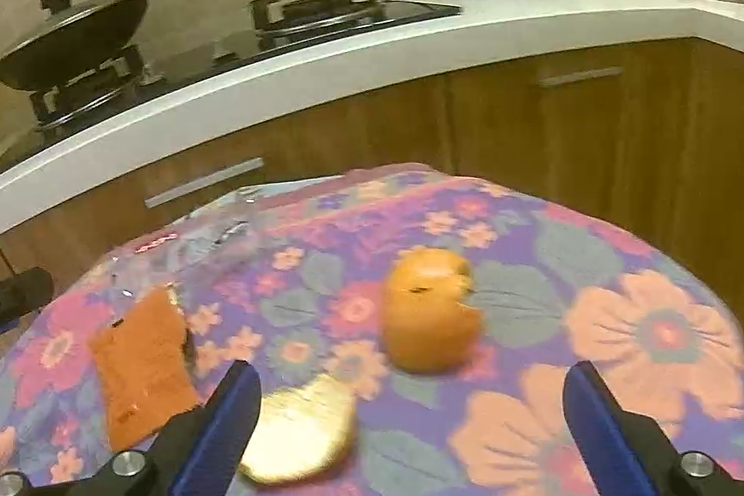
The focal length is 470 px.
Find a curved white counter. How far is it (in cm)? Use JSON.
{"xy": [342, 50], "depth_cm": 46.0}
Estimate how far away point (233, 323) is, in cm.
30.4
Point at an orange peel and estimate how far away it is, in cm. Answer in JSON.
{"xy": [430, 308], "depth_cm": 23.1}
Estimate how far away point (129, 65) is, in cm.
61.8
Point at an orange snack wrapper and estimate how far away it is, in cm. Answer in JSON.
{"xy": [142, 364], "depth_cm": 25.7}
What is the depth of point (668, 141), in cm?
71.4
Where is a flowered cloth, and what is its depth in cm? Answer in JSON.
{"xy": [643, 335], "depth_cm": 23.6}
